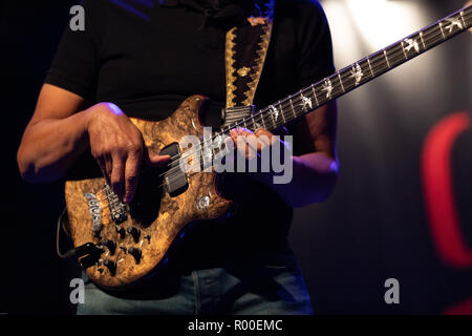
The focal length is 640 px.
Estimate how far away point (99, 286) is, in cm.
123.9
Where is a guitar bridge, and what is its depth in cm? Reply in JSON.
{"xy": [115, 206], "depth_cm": 128.5}
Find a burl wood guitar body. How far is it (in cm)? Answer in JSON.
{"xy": [145, 207], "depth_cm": 126.2}
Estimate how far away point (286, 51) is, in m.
1.349
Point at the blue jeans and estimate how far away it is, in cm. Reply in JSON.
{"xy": [209, 292], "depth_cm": 118.0}
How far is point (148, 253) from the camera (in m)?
1.212
